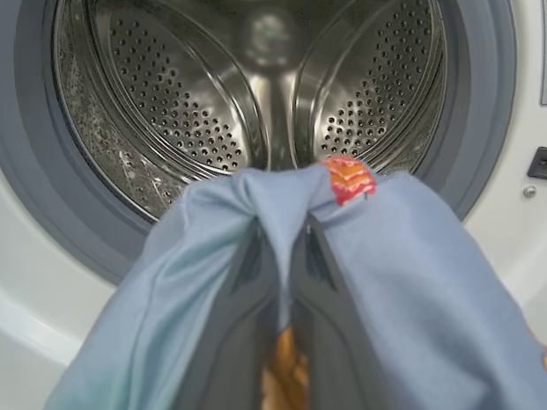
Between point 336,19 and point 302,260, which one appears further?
point 336,19

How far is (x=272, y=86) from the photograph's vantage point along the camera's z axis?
22.66 inches

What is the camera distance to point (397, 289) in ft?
0.32

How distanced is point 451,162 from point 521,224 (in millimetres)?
73

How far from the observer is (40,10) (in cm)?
24.2

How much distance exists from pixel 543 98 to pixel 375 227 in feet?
0.70

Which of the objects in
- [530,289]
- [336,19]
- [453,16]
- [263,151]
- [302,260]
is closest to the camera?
[302,260]

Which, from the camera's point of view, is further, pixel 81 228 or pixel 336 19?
pixel 336 19

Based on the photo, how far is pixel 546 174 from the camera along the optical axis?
276 millimetres

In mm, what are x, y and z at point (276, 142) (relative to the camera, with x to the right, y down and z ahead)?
(4, -89, 620)

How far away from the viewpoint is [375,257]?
0.10 metres

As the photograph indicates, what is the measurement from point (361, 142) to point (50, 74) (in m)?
0.44

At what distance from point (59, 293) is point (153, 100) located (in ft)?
1.10

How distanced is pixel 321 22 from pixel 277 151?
0.634 ft

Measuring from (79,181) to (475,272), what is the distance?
30.6 centimetres

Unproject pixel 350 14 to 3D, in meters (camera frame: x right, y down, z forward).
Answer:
(0.096, -0.237, 0.516)

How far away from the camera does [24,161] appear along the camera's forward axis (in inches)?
10.94

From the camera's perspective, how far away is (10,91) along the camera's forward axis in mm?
252

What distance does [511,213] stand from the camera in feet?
0.96

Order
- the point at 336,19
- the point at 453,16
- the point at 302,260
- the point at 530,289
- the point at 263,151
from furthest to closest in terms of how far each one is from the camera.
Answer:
the point at 263,151, the point at 336,19, the point at 530,289, the point at 453,16, the point at 302,260

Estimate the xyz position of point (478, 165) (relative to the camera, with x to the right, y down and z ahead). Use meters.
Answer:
(0.133, -0.024, 0.274)

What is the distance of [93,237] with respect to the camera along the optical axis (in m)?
0.31
